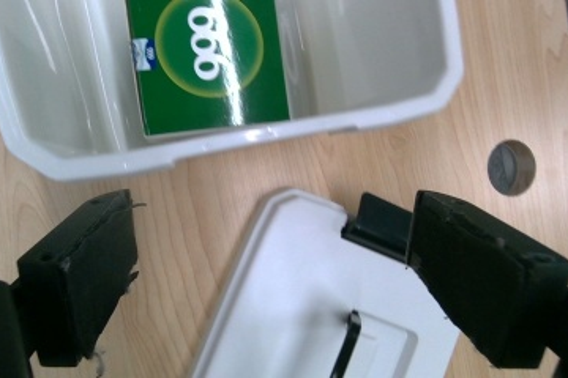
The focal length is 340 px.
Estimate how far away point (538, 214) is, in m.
0.301
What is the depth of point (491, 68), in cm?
29.2
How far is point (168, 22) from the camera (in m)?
0.169
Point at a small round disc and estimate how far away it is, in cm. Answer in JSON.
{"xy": [510, 167], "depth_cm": 29.7}
